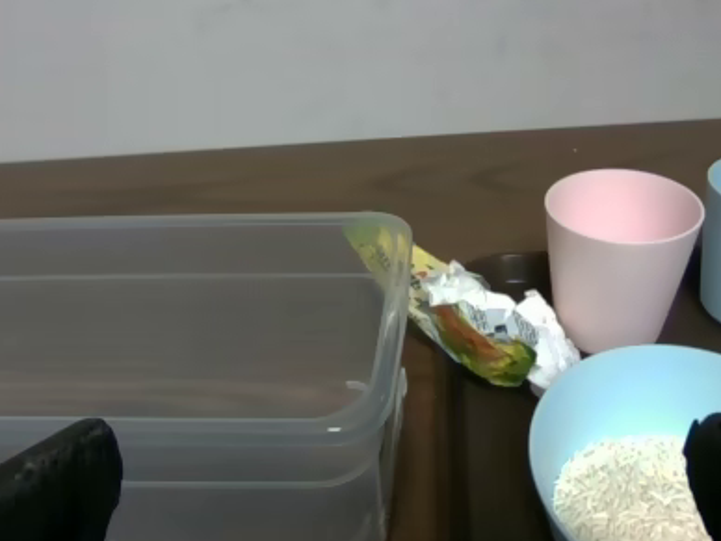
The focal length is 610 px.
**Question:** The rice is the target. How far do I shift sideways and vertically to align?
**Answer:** Right 8.9 cm / down 13.0 cm

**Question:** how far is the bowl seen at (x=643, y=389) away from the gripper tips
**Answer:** Roughly 20.3 cm

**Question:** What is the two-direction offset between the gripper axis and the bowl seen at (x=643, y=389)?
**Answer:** Right 10.6 cm / down 10.5 cm

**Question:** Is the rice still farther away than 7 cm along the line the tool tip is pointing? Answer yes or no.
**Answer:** Yes

